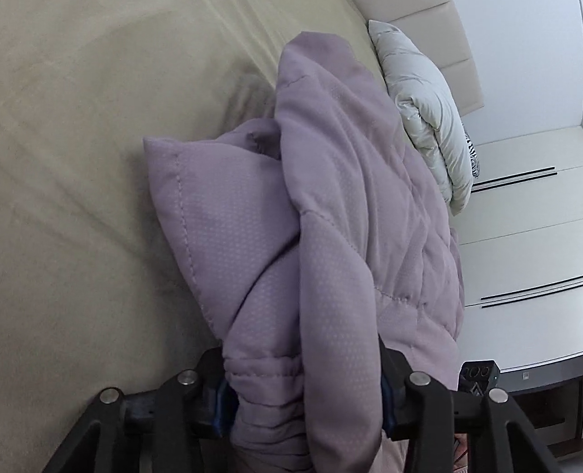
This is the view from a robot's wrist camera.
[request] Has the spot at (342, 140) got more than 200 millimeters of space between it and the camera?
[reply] No.
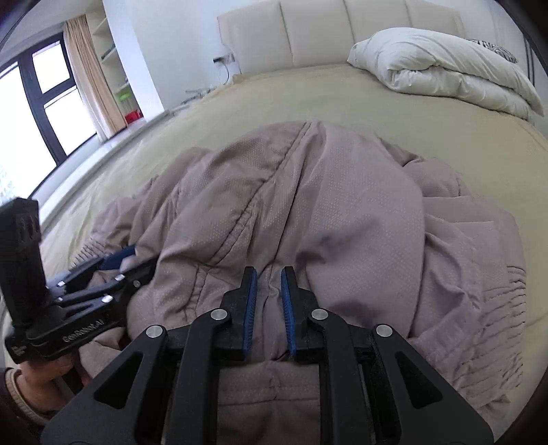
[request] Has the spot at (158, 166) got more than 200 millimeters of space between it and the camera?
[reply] Yes.
